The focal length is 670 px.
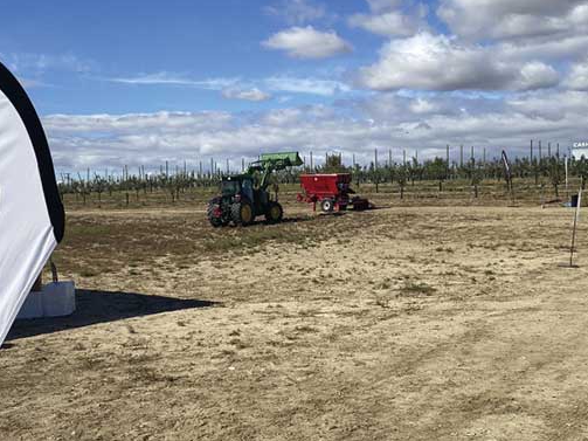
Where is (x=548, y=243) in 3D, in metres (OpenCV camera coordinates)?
(6.92, 0.64, 18.58)

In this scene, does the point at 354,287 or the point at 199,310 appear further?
the point at 354,287

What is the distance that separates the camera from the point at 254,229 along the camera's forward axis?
2294 cm

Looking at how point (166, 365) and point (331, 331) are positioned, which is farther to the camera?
point (331, 331)

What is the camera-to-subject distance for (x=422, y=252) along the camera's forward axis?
17.6 metres

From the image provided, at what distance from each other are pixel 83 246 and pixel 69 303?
9597 mm

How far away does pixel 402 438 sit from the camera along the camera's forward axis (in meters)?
5.21

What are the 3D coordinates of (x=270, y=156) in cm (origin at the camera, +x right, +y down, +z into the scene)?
(-92, -250, 2606)

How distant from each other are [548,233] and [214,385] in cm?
1678

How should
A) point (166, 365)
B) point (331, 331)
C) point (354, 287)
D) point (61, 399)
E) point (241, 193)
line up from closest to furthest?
point (61, 399)
point (166, 365)
point (331, 331)
point (354, 287)
point (241, 193)

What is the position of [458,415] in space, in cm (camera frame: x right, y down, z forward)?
(137, 163, 569)

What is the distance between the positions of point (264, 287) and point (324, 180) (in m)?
16.7

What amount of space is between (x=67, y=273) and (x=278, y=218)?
11.5 metres

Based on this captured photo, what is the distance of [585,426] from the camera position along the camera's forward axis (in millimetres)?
5430

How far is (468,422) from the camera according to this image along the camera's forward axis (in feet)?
18.1

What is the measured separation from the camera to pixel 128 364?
24.5ft

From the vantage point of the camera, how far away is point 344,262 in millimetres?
15855

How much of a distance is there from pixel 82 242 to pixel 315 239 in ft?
23.5

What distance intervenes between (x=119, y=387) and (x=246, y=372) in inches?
50.9

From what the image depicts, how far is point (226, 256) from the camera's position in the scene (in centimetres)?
1714

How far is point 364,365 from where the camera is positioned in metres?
7.23

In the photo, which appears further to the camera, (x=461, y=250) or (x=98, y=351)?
(x=461, y=250)

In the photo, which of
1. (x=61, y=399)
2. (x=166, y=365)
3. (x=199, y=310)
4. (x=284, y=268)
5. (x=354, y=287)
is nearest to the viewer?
(x=61, y=399)
